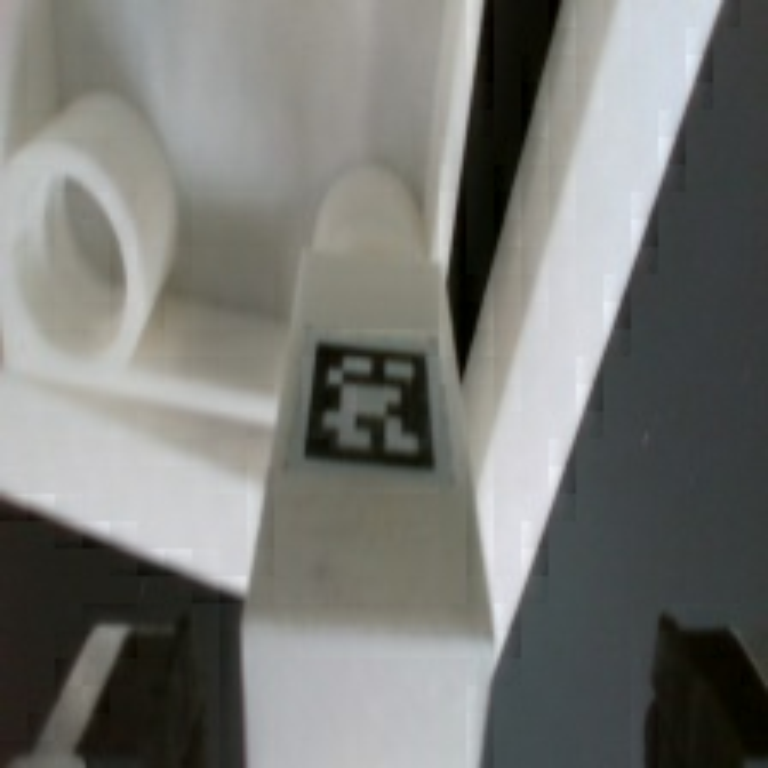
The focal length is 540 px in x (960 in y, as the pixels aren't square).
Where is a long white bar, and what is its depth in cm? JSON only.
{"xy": [618, 77], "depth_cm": 11.5}
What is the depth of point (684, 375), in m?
0.170
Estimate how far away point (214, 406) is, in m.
0.135
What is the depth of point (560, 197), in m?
0.123
